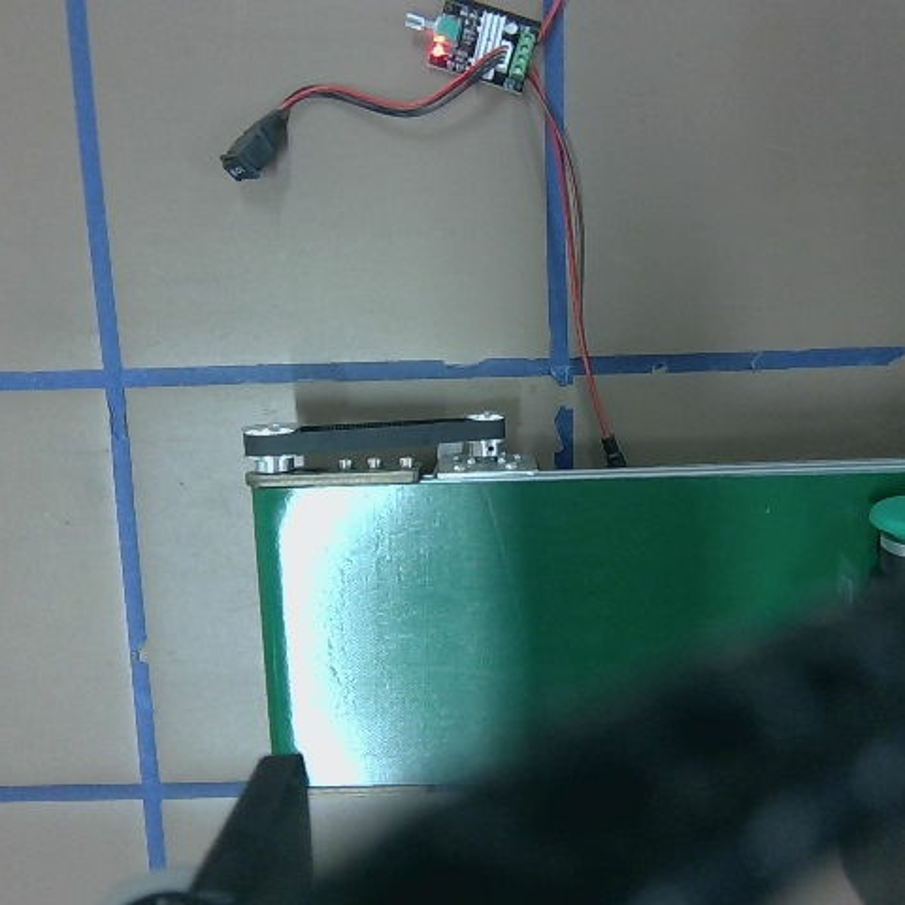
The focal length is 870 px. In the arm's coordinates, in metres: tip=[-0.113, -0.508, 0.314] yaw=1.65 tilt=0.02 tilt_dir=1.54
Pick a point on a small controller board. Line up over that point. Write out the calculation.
Small controller board: pixel (470, 29)
Going straight down, the gripper lands at: (519, 516)
Offset right in the picture ≈ -0.019 m
Offset up in the picture ≈ 0.238 m
Picture right, in the arm's axes = (cos(yaw), sin(yaw)) = (cos(1.65), sin(1.65)) = (-0.079, 0.997)
Picture up, in the arm's axes = (-sin(yaw), cos(yaw)) = (-0.997, -0.079)
Move = offset right * picture right + offset up * picture up = -0.019 * (-0.079, 0.997) + 0.238 * (-0.997, -0.079) = (-0.236, -0.038) m
Goal = tip + move = (-0.113, -0.508) + (-0.236, -0.038) = (-0.349, -0.546) m
Distance to move = sqrt((-0.236)^2 + (-0.038)^2) = 0.239 m
Lined up to begin with (within 0.02 m)? 0.239 >= 0.02, so no
